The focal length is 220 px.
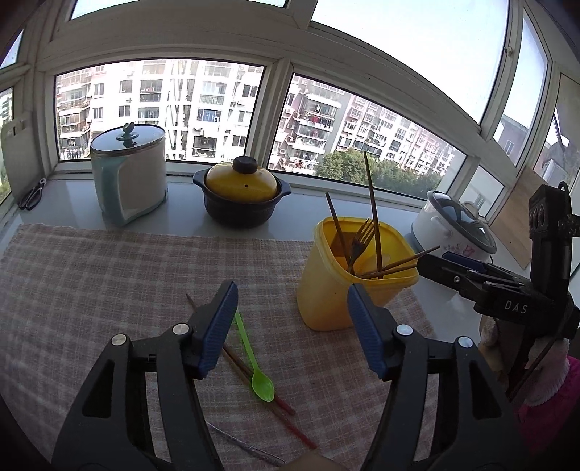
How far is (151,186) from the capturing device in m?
0.367

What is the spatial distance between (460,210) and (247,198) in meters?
0.553

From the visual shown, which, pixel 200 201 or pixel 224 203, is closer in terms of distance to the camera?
pixel 224 203

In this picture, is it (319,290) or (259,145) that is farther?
(259,145)

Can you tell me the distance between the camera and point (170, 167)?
0.516 meters

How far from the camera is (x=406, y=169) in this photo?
2.398ft

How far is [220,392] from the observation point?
0.669ft

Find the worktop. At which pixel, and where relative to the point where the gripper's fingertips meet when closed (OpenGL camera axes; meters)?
[446,319], offset (0.347, -0.168, -0.248)

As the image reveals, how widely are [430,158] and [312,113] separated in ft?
1.708

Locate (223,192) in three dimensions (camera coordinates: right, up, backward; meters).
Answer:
(-0.119, 0.064, -0.383)

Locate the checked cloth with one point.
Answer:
(109, 290)

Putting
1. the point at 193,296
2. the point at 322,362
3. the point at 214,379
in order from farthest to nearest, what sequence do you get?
1. the point at 193,296
2. the point at 322,362
3. the point at 214,379

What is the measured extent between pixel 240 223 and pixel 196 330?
35.7 centimetres

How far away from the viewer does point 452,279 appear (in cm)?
13.9

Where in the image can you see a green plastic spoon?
[254, 359]

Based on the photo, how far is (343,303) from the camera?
246 millimetres

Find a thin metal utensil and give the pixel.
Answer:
(247, 446)

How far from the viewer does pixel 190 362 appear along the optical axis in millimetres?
60

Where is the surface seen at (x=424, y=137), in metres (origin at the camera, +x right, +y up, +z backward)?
(0.475, 0.324, -0.645)

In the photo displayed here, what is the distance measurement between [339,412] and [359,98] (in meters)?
0.688

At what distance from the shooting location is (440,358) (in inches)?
2.30
